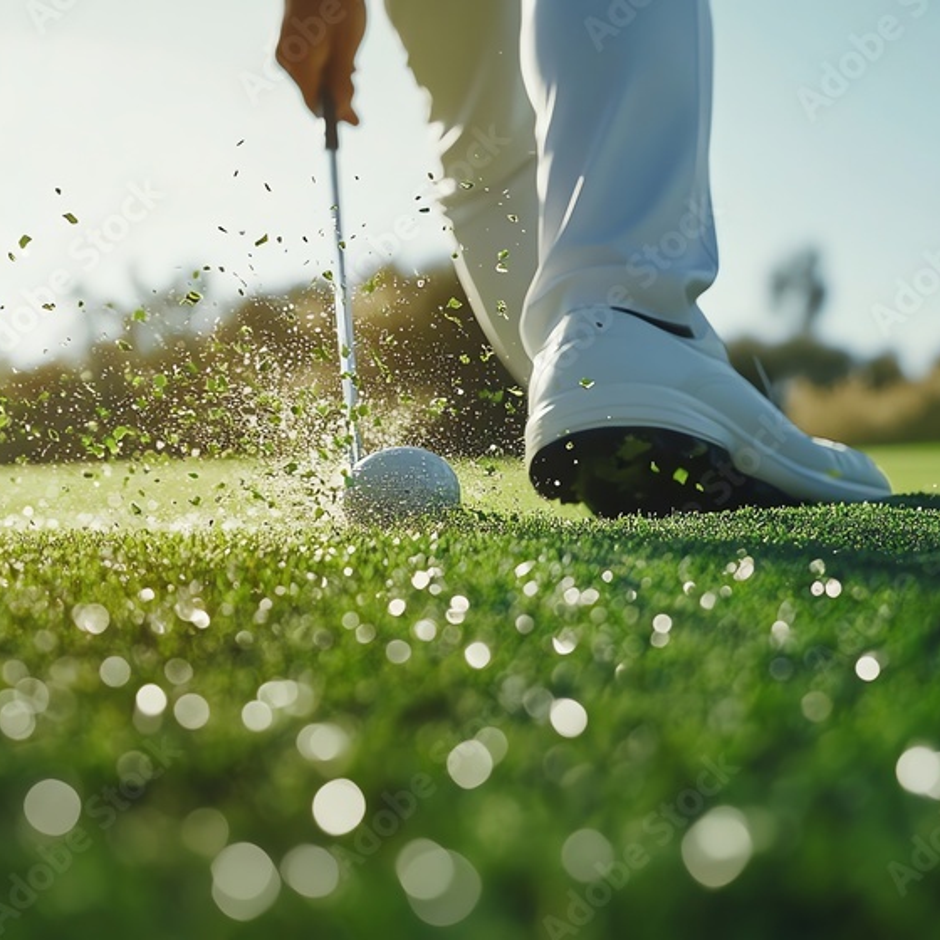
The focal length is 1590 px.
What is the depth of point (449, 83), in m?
0.758
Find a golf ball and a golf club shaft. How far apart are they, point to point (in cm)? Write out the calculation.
Golf ball: at (400, 485), depth ≈ 67.7 cm
Golf club shaft: at (343, 294), depth ≈ 73.5 cm
Offset across the image ≈ 9.3 cm
Depth offset = 73.5 - 67.7 = 5.8 cm
Straight-line distance = sqrt(offset across the image^2 + depth offset^2) = sqrt(9.3^2 + 5.8^2) = 11.0 cm
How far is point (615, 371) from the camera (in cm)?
62.1
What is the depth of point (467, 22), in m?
0.751
